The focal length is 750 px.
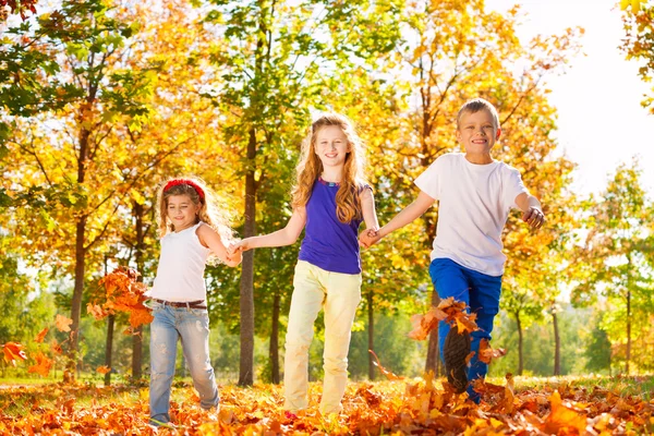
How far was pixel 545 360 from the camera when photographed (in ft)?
211

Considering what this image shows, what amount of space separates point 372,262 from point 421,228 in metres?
2.54

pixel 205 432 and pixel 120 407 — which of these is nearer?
pixel 205 432

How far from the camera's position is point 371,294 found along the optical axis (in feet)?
82.4

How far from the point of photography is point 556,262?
22219 millimetres

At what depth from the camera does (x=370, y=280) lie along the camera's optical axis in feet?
76.5

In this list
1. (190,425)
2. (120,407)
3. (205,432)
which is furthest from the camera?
(120,407)

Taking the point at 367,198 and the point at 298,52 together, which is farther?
the point at 298,52

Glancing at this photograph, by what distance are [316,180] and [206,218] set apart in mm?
1038

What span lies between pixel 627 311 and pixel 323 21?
73.6ft

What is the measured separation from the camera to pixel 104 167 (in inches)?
616

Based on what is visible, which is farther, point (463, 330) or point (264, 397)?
point (264, 397)

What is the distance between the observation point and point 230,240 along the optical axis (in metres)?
6.36

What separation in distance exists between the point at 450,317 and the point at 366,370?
58.3 metres

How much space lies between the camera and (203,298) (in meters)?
5.86

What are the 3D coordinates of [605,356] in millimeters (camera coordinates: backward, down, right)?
(-43031, 8003, 16037)

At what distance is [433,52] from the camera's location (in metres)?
14.7

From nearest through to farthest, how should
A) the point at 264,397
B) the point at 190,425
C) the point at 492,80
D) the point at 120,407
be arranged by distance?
the point at 190,425, the point at 120,407, the point at 264,397, the point at 492,80

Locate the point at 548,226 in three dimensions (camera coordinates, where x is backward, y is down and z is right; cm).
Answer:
(-1786, 20, 530)

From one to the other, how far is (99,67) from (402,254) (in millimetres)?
7589

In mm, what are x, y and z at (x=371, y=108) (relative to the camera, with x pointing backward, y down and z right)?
(-14930, -2189, 882)

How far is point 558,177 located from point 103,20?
9.91 metres

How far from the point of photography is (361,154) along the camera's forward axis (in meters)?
5.89
